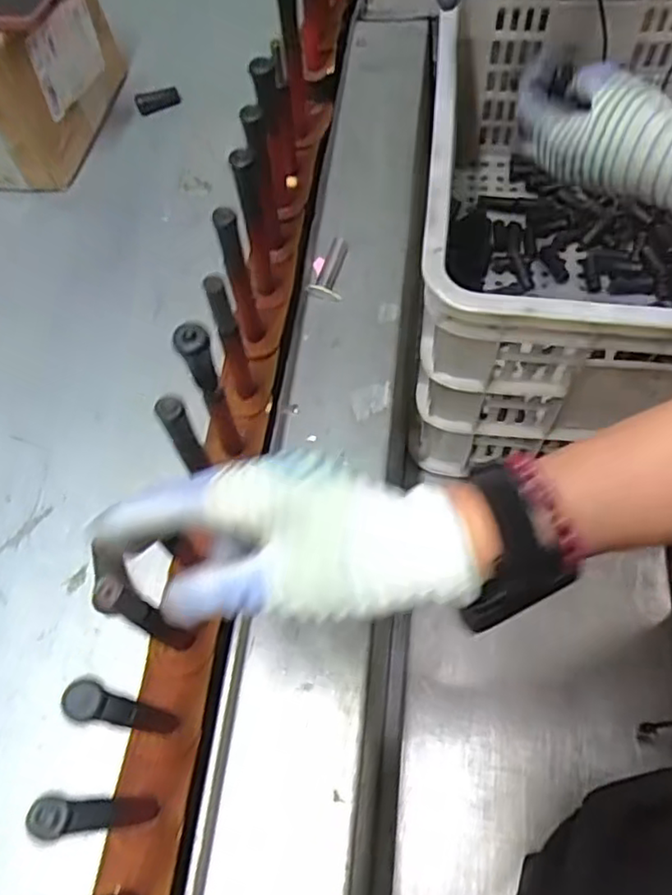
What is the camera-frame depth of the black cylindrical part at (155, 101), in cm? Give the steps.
Opposite edges: (136, 106), (180, 95)
Physical size across the line of sight ≈ 5.2 cm
Apparent size = sqrt((180 - 136)^2 + (106 - 95)^2) = 45 px
Focal length ≈ 650 px
Distance from the camera = focal length * physical size / apparent size = 650 * 5.2 / 45 = 75.1 cm
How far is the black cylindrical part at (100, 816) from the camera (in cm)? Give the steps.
Opposite edges: (26, 817), (156, 817)
Physical size across the line of sight ≈ 6.9 cm
Apparent size = 156 - 26 = 130 px
Distance from the camera = focal length * physical size / apparent size = 650 * 6.9 / 130 = 34.5 cm
